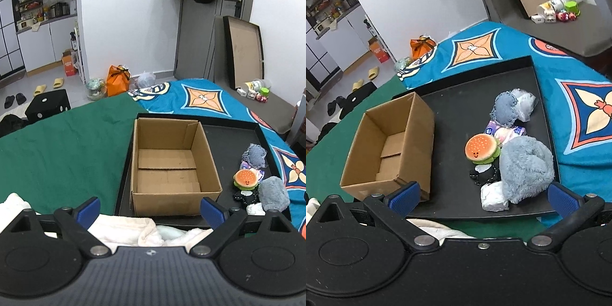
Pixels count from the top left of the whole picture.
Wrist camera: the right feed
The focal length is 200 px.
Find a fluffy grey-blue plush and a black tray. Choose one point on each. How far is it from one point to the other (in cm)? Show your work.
Fluffy grey-blue plush: pixel (525, 169), depth ≈ 24.5 cm
Black tray: pixel (459, 102), depth ≈ 46.7 cm
Difference across the image ≈ 16.2 cm
Depth difference = 46.7 − 24.5 = 22.2 cm
Distance = √(difference across the image² + depth difference²) = √(16.2² + 22.2²) = 27.5 cm
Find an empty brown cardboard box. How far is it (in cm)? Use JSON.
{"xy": [392, 145], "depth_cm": 44.6}
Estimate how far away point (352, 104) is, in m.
1.16
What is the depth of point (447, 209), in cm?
32.1
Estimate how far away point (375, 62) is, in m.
2.00
